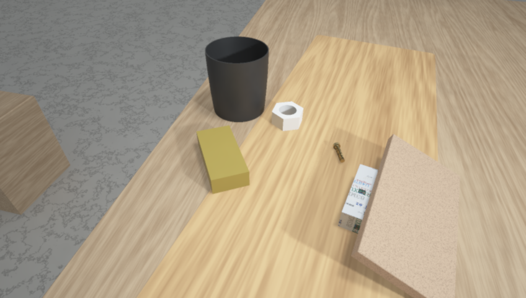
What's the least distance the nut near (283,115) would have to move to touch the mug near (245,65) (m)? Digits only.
0.018

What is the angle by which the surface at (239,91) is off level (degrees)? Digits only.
88

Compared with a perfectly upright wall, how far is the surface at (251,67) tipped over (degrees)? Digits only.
0

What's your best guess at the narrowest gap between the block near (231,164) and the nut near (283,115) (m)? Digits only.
0.064

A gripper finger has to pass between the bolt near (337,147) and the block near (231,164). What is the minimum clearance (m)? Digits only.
0.114

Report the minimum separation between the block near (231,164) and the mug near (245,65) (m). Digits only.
0.034

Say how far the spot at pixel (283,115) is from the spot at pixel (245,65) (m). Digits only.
0.084

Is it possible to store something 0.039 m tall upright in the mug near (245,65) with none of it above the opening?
Yes

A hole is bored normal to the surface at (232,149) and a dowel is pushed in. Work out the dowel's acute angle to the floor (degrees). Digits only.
90

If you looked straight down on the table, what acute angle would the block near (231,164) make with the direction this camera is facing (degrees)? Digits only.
20

